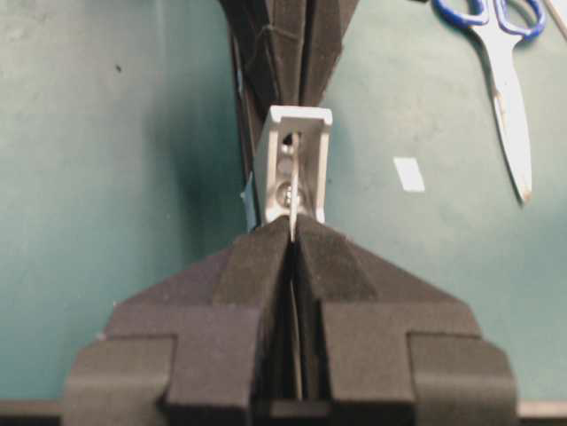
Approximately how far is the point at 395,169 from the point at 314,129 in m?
0.09

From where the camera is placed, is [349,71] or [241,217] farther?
[349,71]

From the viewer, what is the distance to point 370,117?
0.26 metres

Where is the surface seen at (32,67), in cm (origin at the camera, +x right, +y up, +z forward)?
(-10.2, 6.0, 23.7)

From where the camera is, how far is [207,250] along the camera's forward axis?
128 millimetres

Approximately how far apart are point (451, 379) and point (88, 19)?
0.772 feet

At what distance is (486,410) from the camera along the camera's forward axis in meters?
0.08

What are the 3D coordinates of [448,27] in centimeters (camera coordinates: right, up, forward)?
(9.8, 10.2, 31.6)

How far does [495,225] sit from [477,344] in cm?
16.5

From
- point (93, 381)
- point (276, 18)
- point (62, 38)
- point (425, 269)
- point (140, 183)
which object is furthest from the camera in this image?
point (62, 38)

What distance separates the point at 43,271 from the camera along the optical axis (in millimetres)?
188

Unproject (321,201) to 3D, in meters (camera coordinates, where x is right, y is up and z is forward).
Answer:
(0.014, 0.002, 0.174)

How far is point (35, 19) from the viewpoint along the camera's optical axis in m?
0.25

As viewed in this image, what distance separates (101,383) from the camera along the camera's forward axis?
0.09m

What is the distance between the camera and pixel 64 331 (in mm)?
89

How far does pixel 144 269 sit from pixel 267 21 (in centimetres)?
8.6

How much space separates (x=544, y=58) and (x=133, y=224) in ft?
0.83

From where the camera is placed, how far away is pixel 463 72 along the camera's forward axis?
0.974 ft

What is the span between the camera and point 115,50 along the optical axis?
253mm

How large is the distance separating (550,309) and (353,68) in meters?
0.14

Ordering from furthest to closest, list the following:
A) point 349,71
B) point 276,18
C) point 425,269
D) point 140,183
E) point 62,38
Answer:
1. point 349,71
2. point 62,38
3. point 140,183
4. point 276,18
5. point 425,269

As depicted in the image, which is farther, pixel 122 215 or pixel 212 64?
pixel 212 64

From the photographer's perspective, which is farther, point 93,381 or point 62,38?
point 62,38
